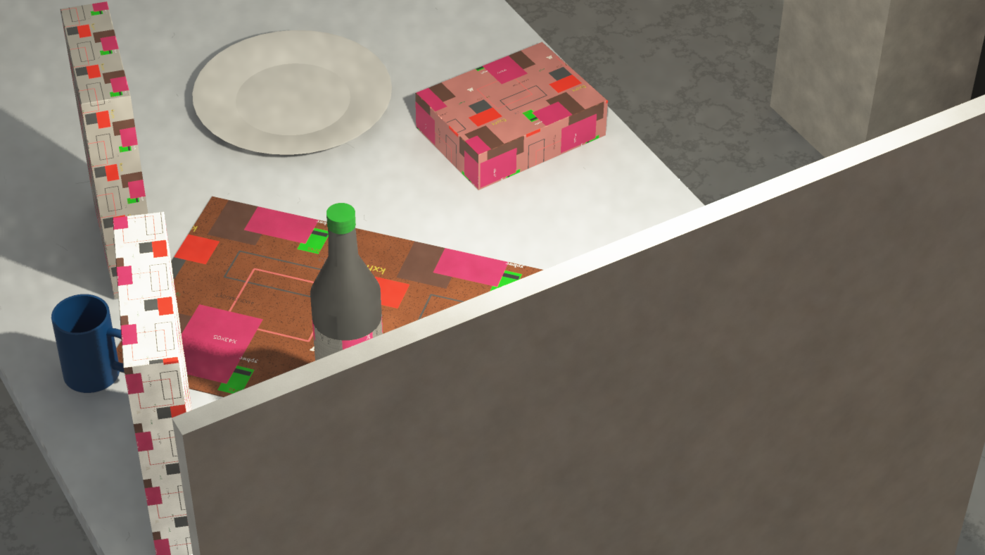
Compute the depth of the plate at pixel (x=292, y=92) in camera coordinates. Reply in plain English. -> The camera sees the plate at pixel (x=292, y=92) at a depth of 2.69 m.
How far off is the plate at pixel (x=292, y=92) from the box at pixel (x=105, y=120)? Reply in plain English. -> The direct distance between the box at pixel (x=105, y=120) and the plate at pixel (x=292, y=92) works out to 0.50 m.
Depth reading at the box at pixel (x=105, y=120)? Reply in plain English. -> The z-distance from the camera to the box at pixel (x=105, y=120) is 2.22 m.
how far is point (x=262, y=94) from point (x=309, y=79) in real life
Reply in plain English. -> The segment joining point (x=309, y=79) and point (x=262, y=94) has a length of 0.07 m.
